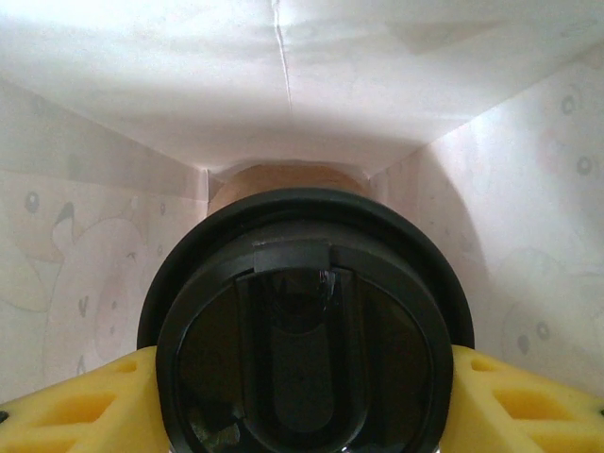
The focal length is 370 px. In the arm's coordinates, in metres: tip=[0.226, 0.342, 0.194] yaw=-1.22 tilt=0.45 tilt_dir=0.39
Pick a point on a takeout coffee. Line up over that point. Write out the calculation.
Takeout coffee: pixel (302, 349)
Spot straight below the gripper: (304, 370)
Error right in the image: about -0.001 m
Error up in the image: about 0.010 m
Image right, in the arm's axes = (cos(yaw), sin(yaw)) = (cos(-1.22), sin(-1.22)) = (0.344, -0.939)
Image up, in the arm's axes = (-sin(yaw), cos(yaw)) = (0.939, 0.344)
Move = error right * image right + error up * image up = -0.001 * (0.344, -0.939) + 0.010 * (0.939, 0.344) = (0.009, 0.004) m
New position = tip + move = (0.226, 0.342) + (0.009, 0.004) = (0.235, 0.346) m
Distance to move = sqrt(0.009^2 + 0.004^2) = 0.010 m
Lined up before the move (within 0.02 m)? 0.010 < 0.02, so yes
